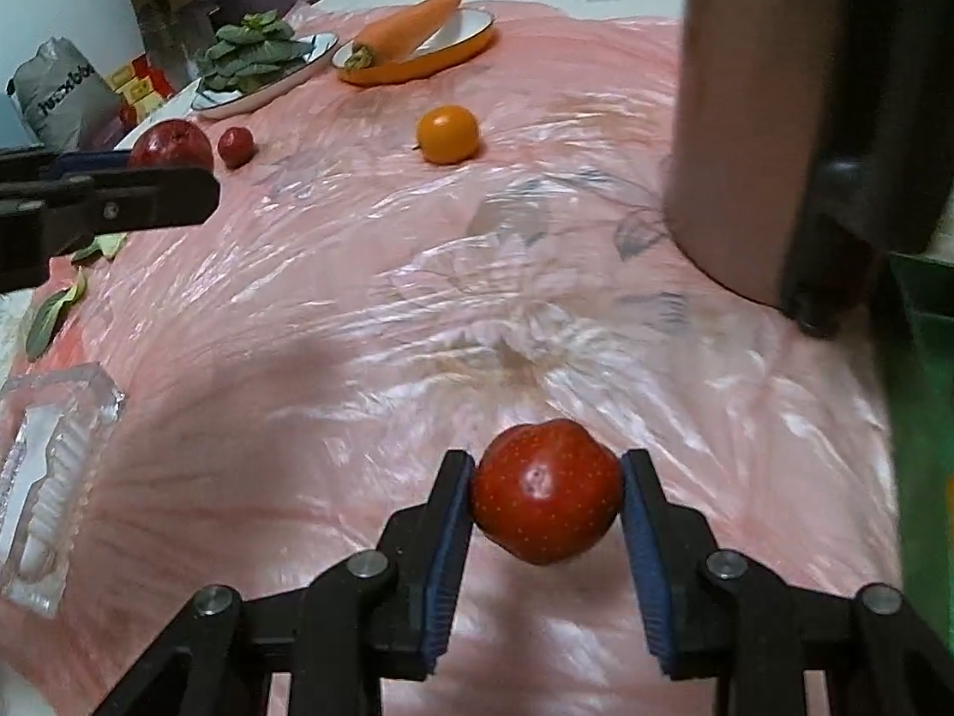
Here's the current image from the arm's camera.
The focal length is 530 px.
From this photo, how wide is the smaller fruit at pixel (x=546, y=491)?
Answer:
about 0.030 meters
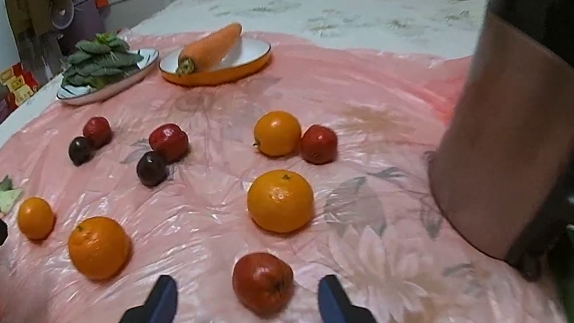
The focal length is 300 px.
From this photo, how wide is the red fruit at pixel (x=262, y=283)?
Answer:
about 0.035 meters
